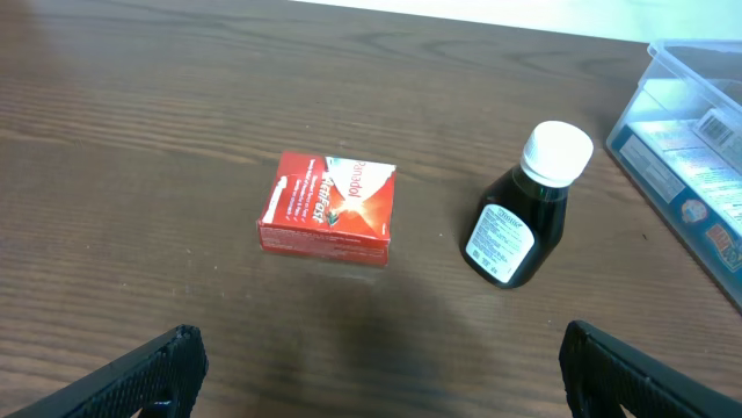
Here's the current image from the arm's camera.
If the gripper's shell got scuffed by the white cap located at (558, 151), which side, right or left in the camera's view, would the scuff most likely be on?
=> right
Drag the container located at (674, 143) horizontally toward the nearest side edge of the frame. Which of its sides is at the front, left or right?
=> right
